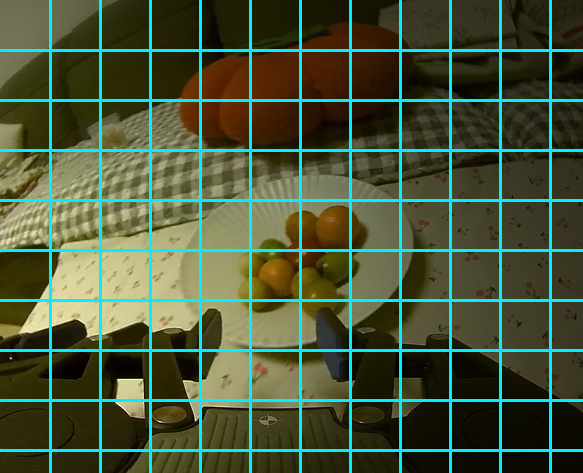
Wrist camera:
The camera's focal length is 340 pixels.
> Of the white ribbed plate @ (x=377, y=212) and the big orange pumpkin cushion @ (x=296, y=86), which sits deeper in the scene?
The big orange pumpkin cushion.
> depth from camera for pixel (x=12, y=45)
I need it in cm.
About 90.4 cm.
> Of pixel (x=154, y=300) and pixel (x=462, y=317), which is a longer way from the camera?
Pixel (x=154, y=300).
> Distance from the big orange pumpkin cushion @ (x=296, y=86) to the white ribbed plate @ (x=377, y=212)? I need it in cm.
About 17.2 cm.
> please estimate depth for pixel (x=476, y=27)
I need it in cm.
About 40.6 cm.
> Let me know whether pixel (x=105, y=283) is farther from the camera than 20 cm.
Yes.
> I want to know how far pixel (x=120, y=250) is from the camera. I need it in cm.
About 43.8 cm.
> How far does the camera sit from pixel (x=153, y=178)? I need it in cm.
About 45.0 cm.
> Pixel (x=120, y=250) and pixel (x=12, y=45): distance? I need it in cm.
About 137.0 cm.
